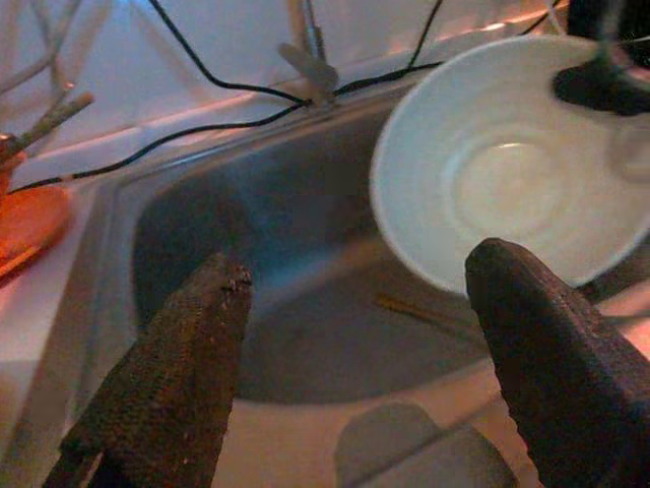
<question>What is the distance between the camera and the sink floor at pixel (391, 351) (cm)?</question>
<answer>39.1</answer>
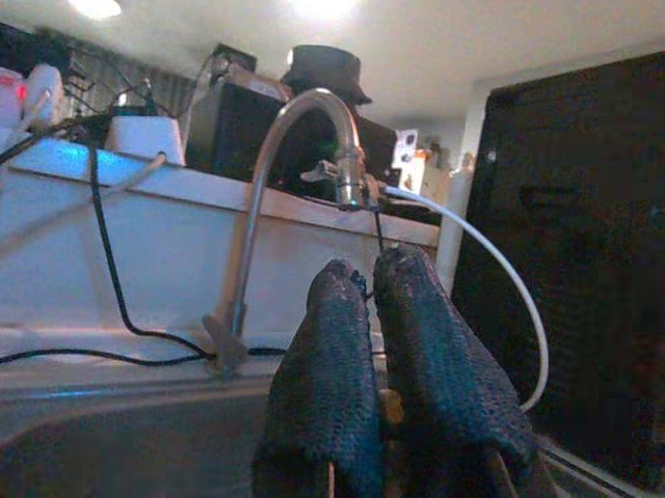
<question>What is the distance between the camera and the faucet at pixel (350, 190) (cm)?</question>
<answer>37.1</answer>
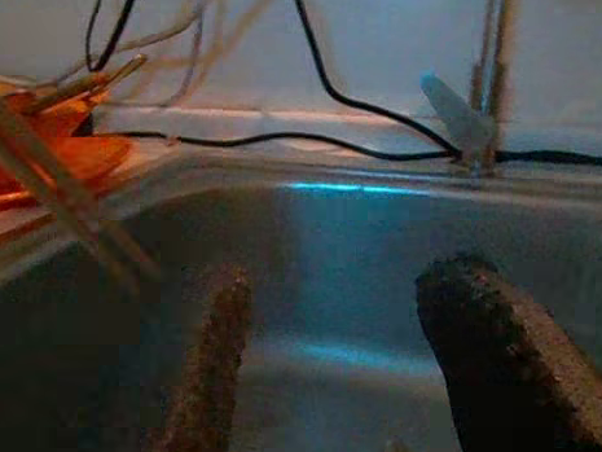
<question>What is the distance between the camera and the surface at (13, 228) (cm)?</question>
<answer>30.9</answer>
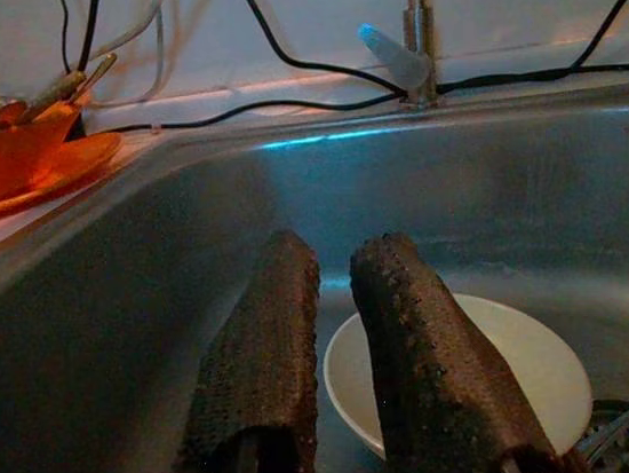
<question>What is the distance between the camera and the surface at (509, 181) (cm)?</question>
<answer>40.6</answer>
